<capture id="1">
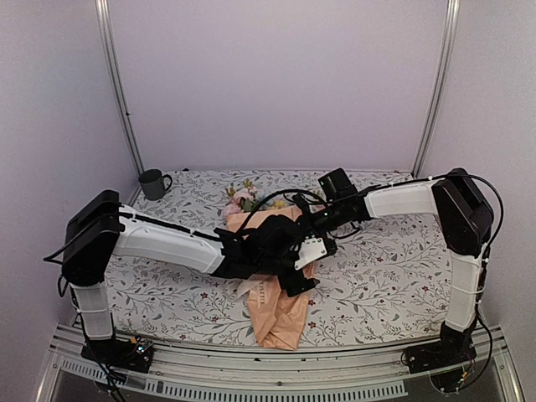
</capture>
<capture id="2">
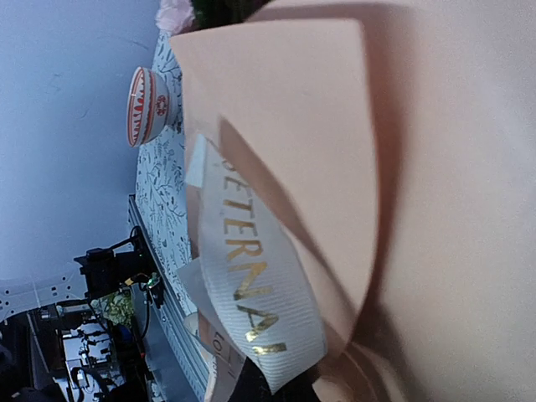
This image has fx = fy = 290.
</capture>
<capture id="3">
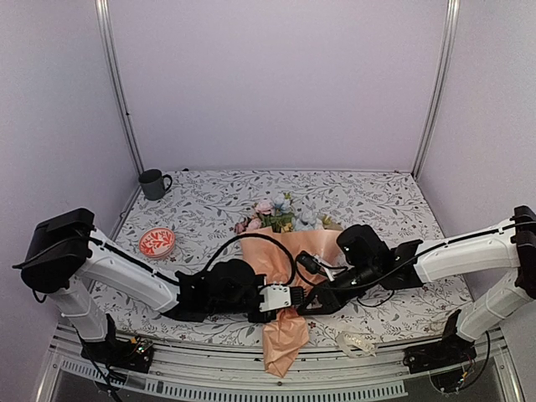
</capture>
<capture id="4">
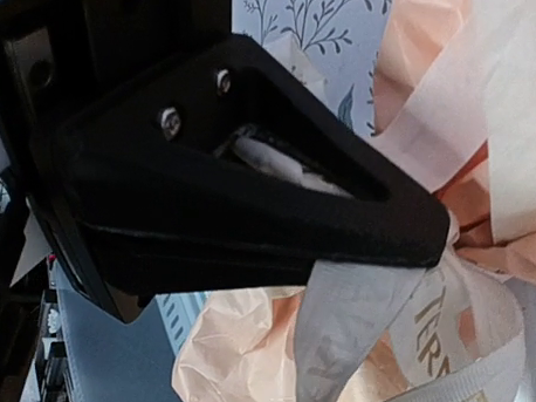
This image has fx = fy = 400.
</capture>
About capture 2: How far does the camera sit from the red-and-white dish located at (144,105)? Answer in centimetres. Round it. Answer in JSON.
{"estimate_cm": 32}

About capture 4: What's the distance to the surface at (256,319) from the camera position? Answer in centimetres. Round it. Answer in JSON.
{"estimate_cm": 16}

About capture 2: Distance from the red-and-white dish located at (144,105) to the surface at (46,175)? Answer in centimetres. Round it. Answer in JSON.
{"estimate_cm": 43}

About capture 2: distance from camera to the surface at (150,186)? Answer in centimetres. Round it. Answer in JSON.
{"estimate_cm": 50}

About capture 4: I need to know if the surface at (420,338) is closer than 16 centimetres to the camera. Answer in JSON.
{"estimate": true}

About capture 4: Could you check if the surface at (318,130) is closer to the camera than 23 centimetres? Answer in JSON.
{"estimate": true}

